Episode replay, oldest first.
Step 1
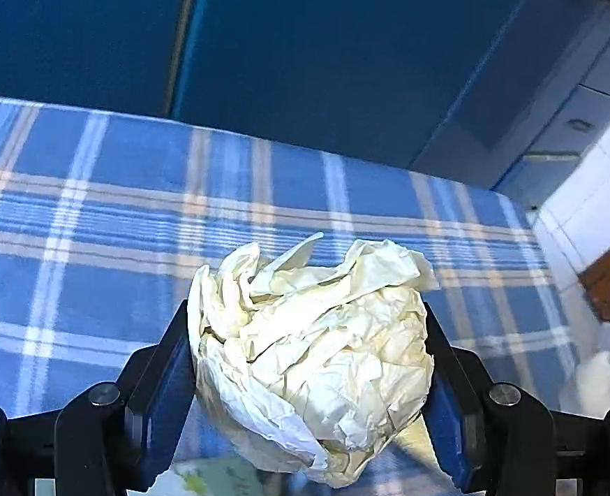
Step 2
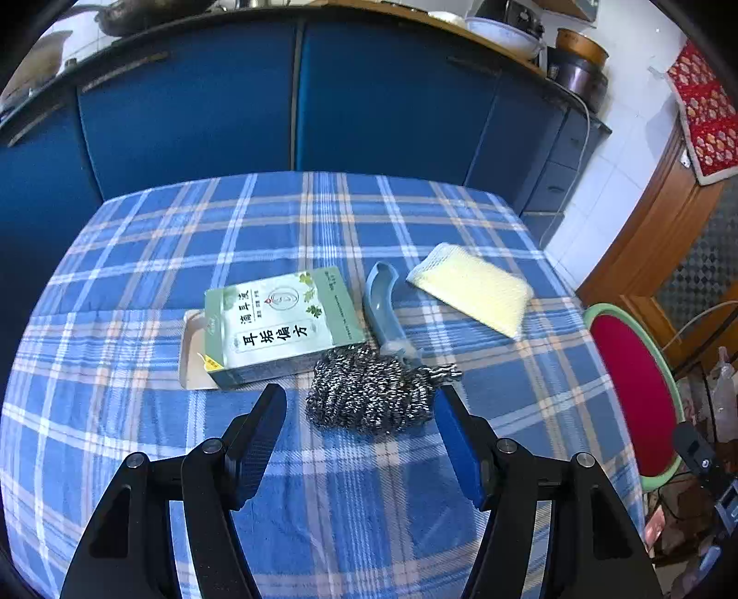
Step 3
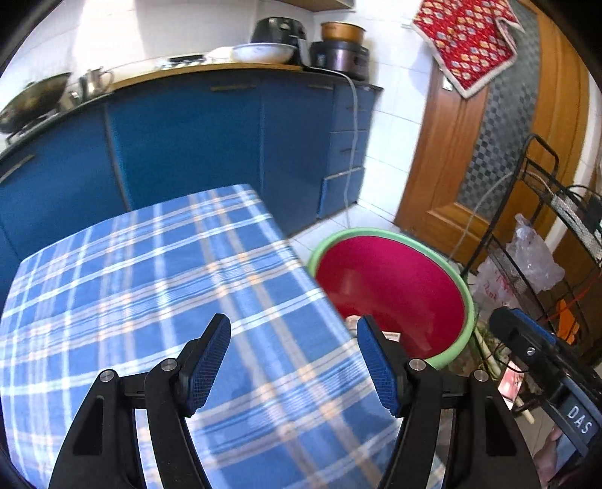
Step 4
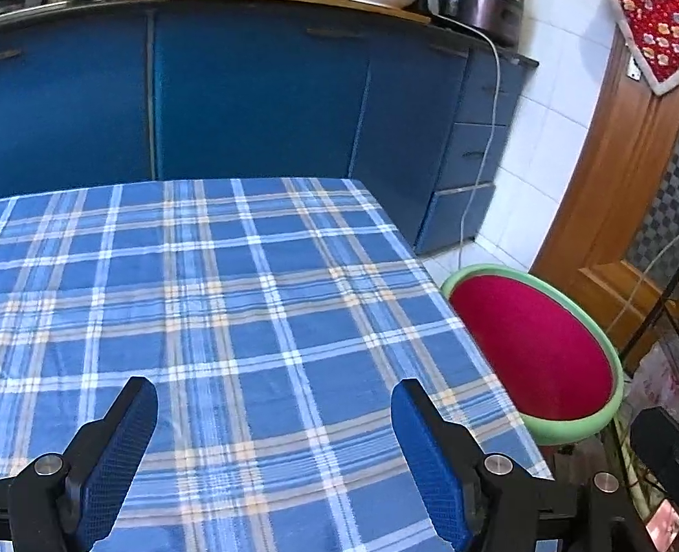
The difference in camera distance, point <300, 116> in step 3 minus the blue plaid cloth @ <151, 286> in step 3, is 531 mm.
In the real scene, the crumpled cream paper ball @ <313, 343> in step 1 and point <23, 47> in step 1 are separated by 427 mm, point to point.
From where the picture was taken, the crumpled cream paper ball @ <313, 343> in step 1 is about 84 mm away.
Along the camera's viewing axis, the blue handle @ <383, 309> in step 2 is 176 mm out.
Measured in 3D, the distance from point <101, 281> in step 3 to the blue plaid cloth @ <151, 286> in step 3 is 89 mm.
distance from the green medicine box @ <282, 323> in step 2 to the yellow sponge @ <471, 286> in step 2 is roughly 127 mm
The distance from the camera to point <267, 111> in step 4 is 718 mm.
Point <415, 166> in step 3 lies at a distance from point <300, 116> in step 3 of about 664 mm.
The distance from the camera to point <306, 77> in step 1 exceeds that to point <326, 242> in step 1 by 270 mm.
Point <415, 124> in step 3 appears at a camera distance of 964 mm.
